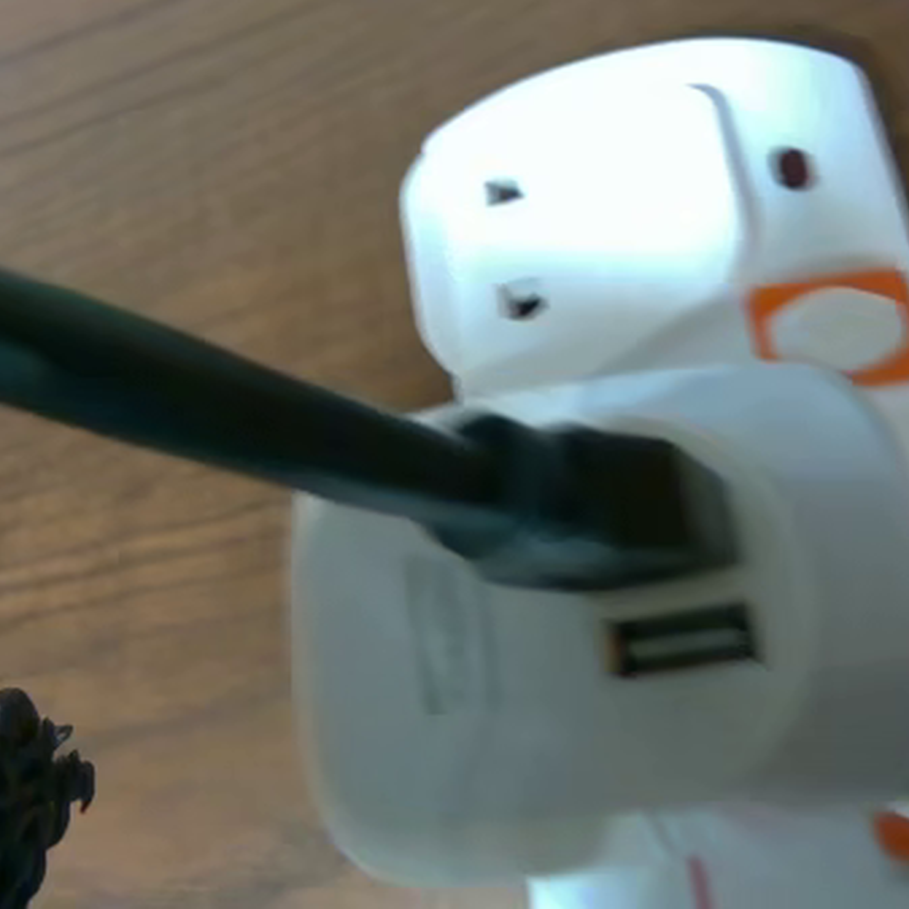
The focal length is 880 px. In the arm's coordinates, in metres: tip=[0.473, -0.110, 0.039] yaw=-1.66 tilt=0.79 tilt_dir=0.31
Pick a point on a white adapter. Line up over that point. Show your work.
White adapter: at (543, 654)
Where the gripper would land: (454, 740)
Error right in the picture ≈ 0.013 m
Error up in the picture ≈ 0.009 m
Picture right, in the arm's axes = (cos(yaw), sin(yaw)) = (cos(-1.66), sin(-1.66)) = (-0.089, -0.996)
Picture up, in the arm's axes = (-sin(yaw), cos(yaw)) = (0.996, -0.089)
Move = error right · picture right + error up · picture up = 0.013 · (-0.089, -0.996) + 0.009 · (0.996, -0.089) = (0.008, -0.014) m
Goal = tip + move = (0.473, -0.110) + (0.008, -0.014) = (0.481, -0.124) m
Length of the move = √(0.008² + (-0.014)²) = 0.016 m
Already lined up (within 0.02 m)? 0.016 < 0.02, so yes
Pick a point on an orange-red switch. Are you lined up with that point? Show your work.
Orange-red switch: at (840, 322)
Where the gripper would land: (454, 740)
Error right in the picture ≈ 0.045 m
Error up in the picture ≈ 0.051 m
Picture right, in the arm's axes = (cos(yaw), sin(yaw)) = (cos(-1.66), sin(-1.66)) = (-0.089, -0.996)
Picture up, in the arm's axes = (-sin(yaw), cos(yaw)) = (0.996, -0.089)
Move = error right · picture right + error up · picture up = 0.045 · (-0.089, -0.996) + 0.051 · (0.996, -0.089) = (0.047, -0.049) m
Goal = tip + move = (0.473, -0.110) + (0.047, -0.049) = (0.520, -0.159) m
Length of the move = √(0.047² + (-0.049)²) = 0.068 m
Lined up (within 0.02 m)? 0.068 ≥ 0.02, so no
